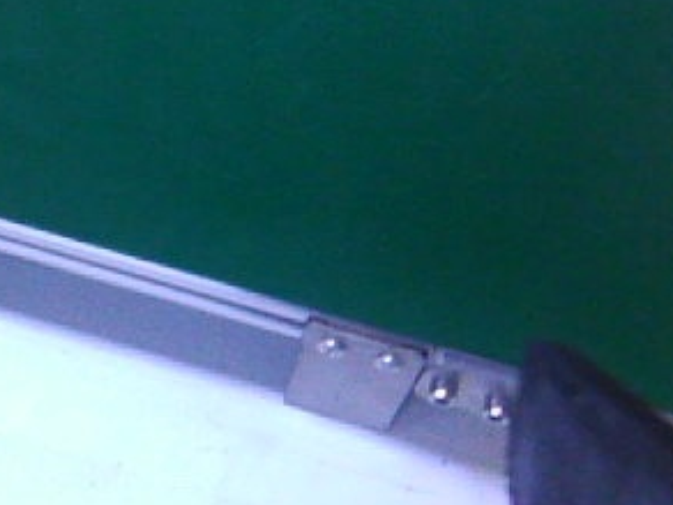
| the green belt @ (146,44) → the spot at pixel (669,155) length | 15.8 centimeters |
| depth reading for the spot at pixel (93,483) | 35.1 centimeters |
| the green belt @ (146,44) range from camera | 33.9 centimeters |
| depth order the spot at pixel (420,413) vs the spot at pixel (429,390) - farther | The spot at pixel (420,413) |
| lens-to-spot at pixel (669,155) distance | 34.8 centimeters |
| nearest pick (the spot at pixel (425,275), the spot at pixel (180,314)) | The spot at pixel (425,275) |
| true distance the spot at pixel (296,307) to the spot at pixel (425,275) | 3.7 centimeters |
